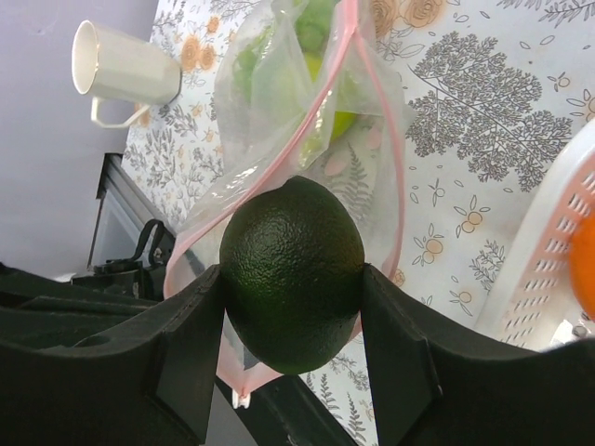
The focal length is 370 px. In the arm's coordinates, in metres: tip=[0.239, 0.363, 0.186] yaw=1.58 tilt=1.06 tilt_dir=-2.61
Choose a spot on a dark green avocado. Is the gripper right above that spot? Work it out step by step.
Dark green avocado: at (292, 272)
Going straight down, the gripper lands at: (294, 274)
Error right in the picture: about 0.018 m
Error up in the picture: about 0.004 m
Picture right, in the arm's axes = (cos(yaw), sin(yaw)) = (cos(1.58), sin(1.58)) = (-0.009, 1.000)
Picture up, in the arm's axes = (-sin(yaw), cos(yaw)) = (-1.000, -0.009)
Move = error right * picture right + error up * picture up = 0.018 * (-0.009, 1.000) + 0.004 * (-1.000, -0.009) = (-0.004, 0.018) m
Target = tip + move = (0.239, 0.363) + (-0.004, 0.018) = (0.235, 0.381) m
Length of the move = sqrt((-0.004)^2 + 0.018^2) = 0.018 m
Lined up (within 0.02 m)? 0.018 < 0.02, so yes
